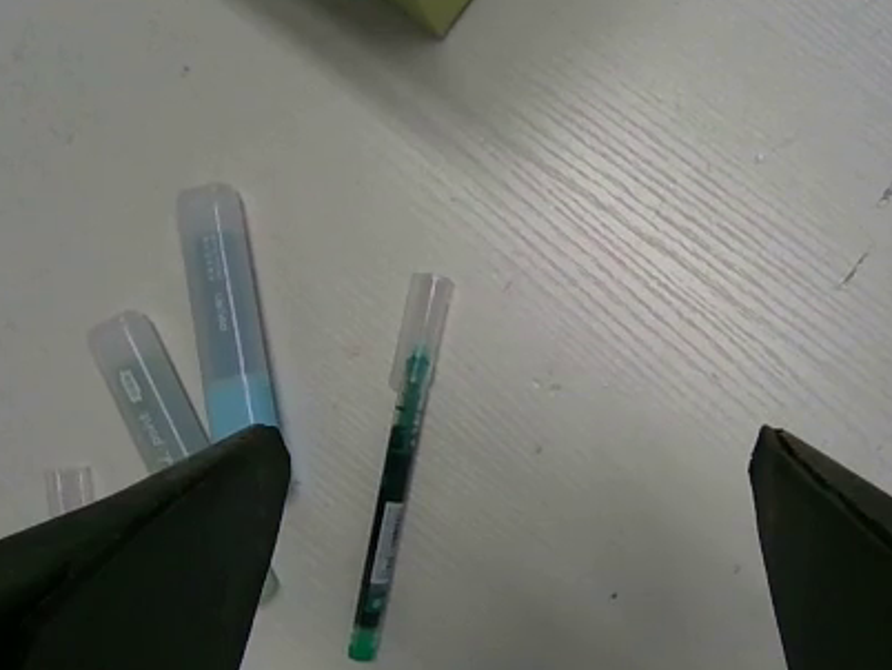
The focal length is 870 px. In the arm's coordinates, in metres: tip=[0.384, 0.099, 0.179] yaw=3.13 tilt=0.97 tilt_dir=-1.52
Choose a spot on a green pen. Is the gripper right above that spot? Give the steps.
Green pen: pixel (429, 296)
Where the gripper would land: (577, 435)
Offset right in the image ≈ -0.055 m
Offset up in the image ≈ 0.050 m
Image right, in the arm's axes = (cos(yaw), sin(yaw)) = (cos(3.13), sin(3.13)) = (-1.000, 0.012)
Image up, in the arm's axes = (-sin(yaw), cos(yaw)) = (-0.012, -1.000)
Move = offset right * image right + offset up * image up = -0.055 * (-1.000, 0.012) + 0.050 * (-0.012, -1.000) = (0.054, -0.051) m
New position = tip + move = (0.384, 0.099) + (0.054, -0.051) = (0.438, 0.048) m
Length of the move = sqrt(0.054^2 + (-0.051)^2) = 0.074 m
Lined up (within 0.02 m)? 0.074 >= 0.02, so no
